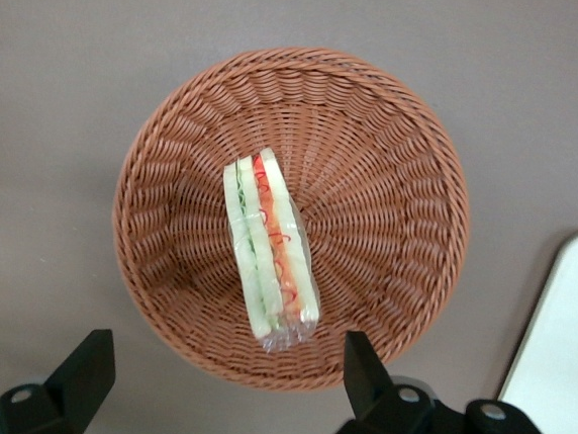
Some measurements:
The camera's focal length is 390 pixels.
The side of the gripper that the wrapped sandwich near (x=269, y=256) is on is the right.
